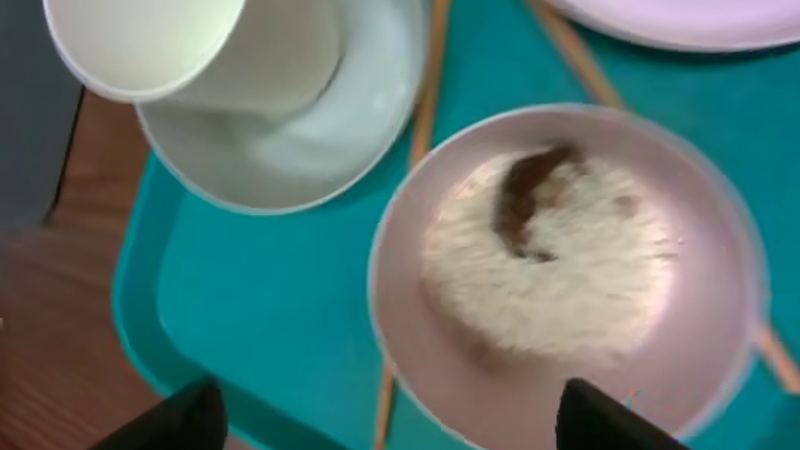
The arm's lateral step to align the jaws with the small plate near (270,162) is 5.4 centimetres left.
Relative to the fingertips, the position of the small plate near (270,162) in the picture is higher.
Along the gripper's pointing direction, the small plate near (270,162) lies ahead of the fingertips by 13.8 centimetres.
